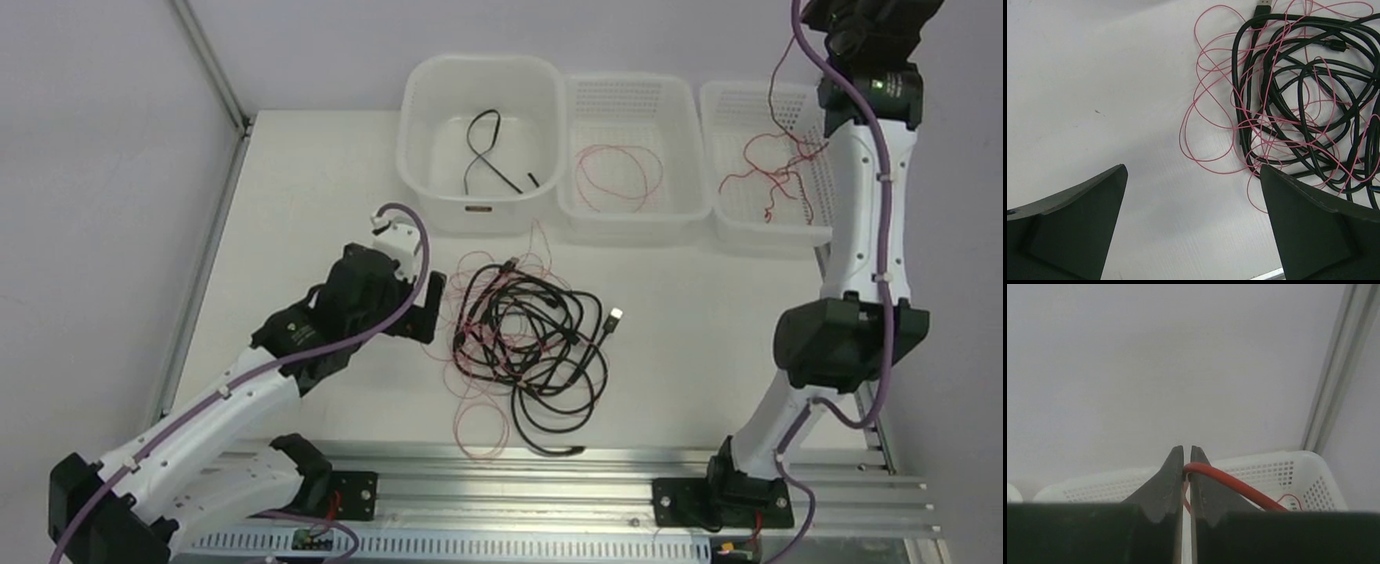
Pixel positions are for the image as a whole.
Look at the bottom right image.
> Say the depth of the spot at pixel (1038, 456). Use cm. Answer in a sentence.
The distance from the camera to the spot at pixel (1038, 456) is 50.6 cm.
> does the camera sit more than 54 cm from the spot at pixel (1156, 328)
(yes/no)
No.
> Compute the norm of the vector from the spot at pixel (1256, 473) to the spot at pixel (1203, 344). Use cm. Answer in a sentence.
The direct distance between the spot at pixel (1256, 473) and the spot at pixel (1203, 344) works out to 30.1 cm.
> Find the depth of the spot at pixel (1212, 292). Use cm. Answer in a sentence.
The spot at pixel (1212, 292) has a depth from the camera of 33.9 cm.
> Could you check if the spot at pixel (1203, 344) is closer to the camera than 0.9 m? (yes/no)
Yes.
